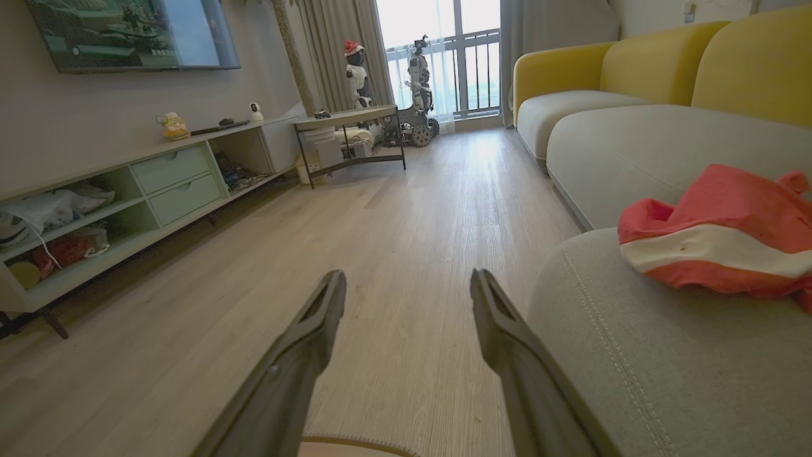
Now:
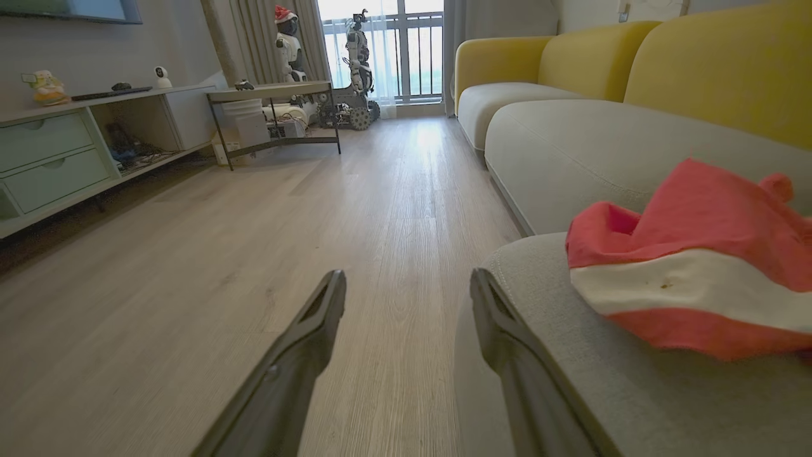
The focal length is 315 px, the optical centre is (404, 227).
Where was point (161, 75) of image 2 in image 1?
[255, 109]
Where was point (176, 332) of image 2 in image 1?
[290, 317]
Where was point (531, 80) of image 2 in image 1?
[593, 87]
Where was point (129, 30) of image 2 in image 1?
[231, 74]
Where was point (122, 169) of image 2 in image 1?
[229, 190]
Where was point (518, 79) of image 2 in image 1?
[579, 86]
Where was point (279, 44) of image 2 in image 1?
[349, 75]
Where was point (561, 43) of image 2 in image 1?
[622, 49]
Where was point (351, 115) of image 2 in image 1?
[412, 134]
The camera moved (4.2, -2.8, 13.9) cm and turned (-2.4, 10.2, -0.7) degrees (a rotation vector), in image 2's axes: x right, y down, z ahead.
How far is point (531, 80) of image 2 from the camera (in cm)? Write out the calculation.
Match in image 1: (593, 87)
Lens distortion: small
Without the rotation = (593, 87) rotated by (2.4, -10.2, 0.7) degrees = (528, 85)
Disparity in y = 85 - 80 = 5 px, too small to triangulate
Estimated depth ≈ 247.0 cm
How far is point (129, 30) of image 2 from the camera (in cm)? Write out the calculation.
Match in image 1: (231, 74)
Lens distortion: too large to triangulate
Estimated depth ≈ 199.0 cm
